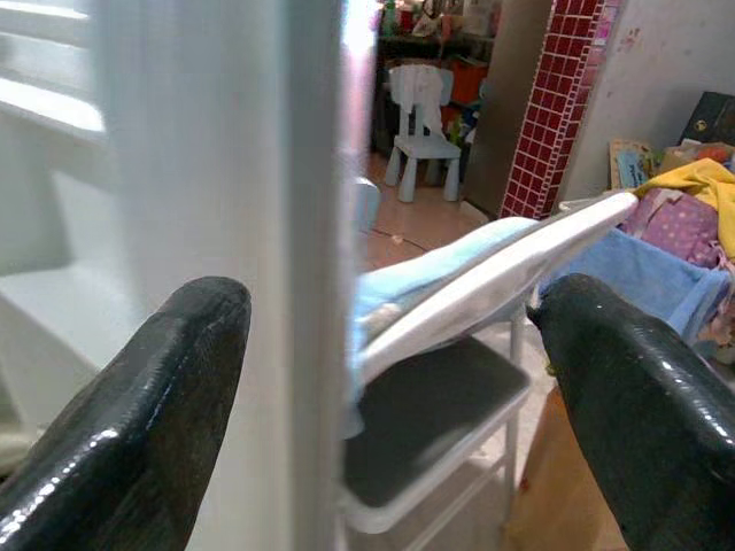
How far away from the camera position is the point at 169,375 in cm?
6.4

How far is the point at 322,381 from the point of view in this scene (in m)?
0.33

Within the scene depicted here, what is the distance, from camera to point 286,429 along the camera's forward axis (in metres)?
0.35

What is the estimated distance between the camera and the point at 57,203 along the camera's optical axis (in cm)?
44.1

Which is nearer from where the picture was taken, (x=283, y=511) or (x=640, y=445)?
(x=640, y=445)

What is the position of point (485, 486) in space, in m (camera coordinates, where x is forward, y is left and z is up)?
(0.942, -0.241, -0.439)

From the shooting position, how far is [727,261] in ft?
3.54

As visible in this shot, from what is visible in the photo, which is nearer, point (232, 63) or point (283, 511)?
point (232, 63)

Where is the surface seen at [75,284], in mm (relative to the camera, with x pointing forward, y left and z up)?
(451, 288, -11)

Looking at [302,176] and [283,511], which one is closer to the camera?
[302,176]

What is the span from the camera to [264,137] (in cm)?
23.6

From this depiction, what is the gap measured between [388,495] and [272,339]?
1.082 ft

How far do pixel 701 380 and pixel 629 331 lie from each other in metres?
0.01

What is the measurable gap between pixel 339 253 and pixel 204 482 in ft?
0.65

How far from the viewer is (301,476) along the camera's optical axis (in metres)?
0.38

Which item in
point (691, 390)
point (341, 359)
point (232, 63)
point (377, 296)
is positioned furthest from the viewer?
point (377, 296)

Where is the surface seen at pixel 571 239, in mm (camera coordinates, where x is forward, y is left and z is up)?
(389, -172, 28)

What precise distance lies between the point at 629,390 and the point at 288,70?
204 millimetres

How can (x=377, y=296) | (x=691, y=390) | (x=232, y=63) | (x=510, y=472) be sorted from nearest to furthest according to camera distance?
1. (x=691, y=390)
2. (x=232, y=63)
3. (x=377, y=296)
4. (x=510, y=472)

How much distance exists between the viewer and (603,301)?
0.279ft

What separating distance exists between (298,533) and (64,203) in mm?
380

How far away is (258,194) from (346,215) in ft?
0.16

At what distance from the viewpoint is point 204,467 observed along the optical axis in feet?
0.25
